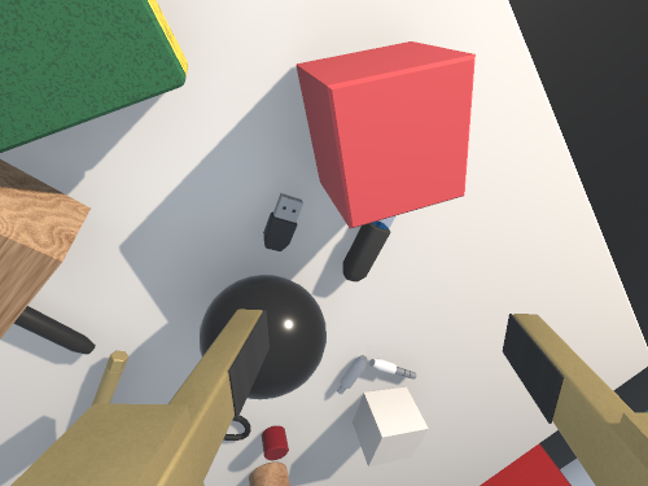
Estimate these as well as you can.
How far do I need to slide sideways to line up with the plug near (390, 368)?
right by 0.014 meters
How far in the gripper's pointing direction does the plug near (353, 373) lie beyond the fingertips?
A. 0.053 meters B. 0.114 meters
B
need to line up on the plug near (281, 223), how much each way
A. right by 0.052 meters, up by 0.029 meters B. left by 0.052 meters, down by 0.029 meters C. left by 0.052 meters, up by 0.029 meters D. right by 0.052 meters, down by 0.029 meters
C
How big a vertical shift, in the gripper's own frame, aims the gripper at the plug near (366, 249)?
up by 0.010 meters
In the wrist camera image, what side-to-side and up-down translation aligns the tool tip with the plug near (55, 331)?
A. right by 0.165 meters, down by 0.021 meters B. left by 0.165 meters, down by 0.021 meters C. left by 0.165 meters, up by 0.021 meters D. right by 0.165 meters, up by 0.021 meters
B
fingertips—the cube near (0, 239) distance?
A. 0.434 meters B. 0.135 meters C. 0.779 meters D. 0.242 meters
B
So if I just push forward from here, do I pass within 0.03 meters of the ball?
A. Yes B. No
B
